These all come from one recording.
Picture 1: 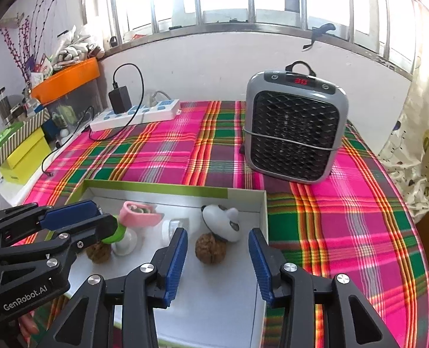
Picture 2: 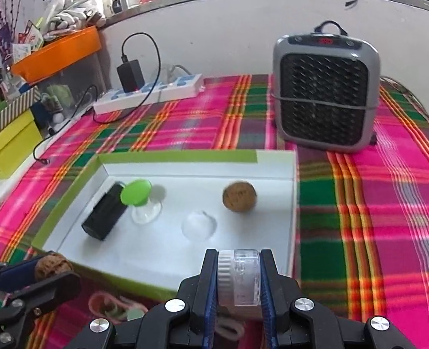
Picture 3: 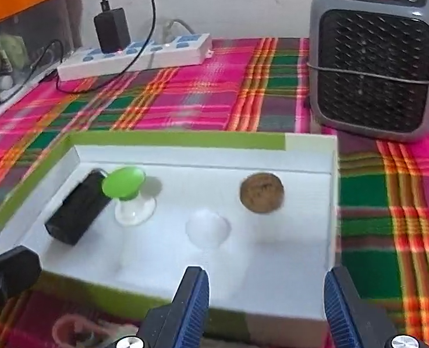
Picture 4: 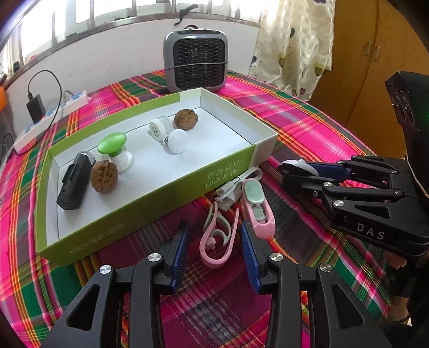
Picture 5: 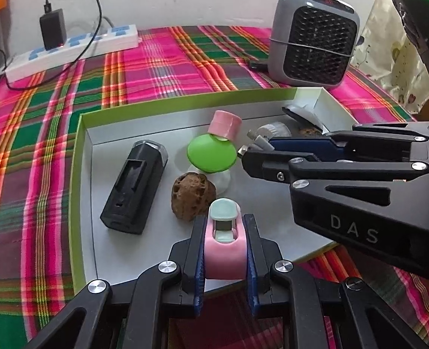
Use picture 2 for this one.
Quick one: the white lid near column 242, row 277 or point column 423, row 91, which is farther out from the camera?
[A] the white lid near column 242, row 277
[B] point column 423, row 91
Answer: B
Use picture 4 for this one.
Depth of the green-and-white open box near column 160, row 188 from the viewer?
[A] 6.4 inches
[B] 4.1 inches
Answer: B
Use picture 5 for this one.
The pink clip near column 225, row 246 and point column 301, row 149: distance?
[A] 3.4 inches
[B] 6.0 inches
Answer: A
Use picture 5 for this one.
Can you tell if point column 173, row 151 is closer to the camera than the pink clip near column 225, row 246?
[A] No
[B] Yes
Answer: A
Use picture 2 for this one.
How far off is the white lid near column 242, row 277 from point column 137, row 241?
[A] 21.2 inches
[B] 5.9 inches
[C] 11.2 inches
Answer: B
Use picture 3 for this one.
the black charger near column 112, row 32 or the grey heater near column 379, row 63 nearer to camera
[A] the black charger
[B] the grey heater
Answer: B
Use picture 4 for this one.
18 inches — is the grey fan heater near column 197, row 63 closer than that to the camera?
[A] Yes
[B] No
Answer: A
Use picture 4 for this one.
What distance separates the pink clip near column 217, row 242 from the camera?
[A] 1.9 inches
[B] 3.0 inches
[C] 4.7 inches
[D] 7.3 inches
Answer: C
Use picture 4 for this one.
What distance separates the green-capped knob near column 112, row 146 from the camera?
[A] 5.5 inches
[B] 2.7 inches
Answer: A
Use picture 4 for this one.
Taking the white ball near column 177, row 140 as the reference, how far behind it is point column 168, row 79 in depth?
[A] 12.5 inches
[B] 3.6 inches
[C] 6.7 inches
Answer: B
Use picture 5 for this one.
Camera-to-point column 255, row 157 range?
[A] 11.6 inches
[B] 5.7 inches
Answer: B
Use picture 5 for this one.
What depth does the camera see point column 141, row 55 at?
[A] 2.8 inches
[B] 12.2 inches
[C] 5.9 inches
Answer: B
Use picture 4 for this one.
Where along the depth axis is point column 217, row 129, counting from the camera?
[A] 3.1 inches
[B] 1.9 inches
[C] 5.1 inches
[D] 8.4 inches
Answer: D
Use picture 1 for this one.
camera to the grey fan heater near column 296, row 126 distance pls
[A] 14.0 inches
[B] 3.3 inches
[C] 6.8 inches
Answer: C
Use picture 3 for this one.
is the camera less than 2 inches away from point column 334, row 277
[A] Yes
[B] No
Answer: B
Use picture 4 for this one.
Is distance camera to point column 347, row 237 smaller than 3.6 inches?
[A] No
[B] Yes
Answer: A
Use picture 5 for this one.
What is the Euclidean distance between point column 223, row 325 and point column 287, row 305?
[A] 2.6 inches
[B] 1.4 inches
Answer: A
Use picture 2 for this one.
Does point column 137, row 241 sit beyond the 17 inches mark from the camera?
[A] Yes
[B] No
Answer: B
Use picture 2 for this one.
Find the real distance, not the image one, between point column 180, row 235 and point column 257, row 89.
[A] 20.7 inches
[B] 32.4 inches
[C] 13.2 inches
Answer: C
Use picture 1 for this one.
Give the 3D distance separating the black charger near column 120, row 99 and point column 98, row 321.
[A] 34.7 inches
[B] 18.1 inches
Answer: B
